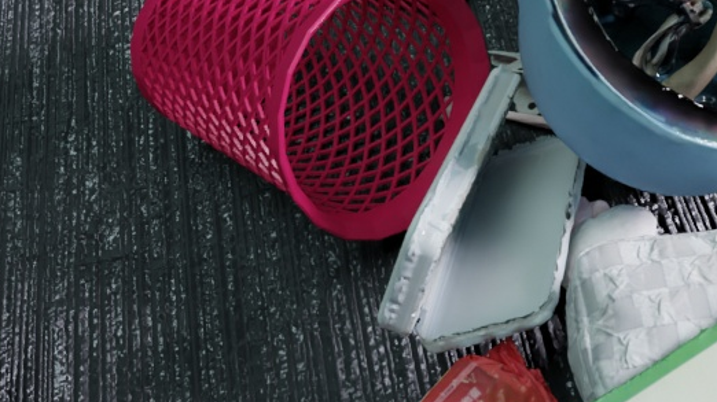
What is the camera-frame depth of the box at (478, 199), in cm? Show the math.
Opposite edges: (518, 61), (385, 328)
True size across the line of sight ≈ 19.1 cm
Size in pixels = √((518 − 385)² + (328 − 61)²) = 298 px
Focal length ≈ 1260 px
Distance = focal length × true size ÷ size in pixels = 1260 × 19.1 ÷ 298 = 80.8 cm
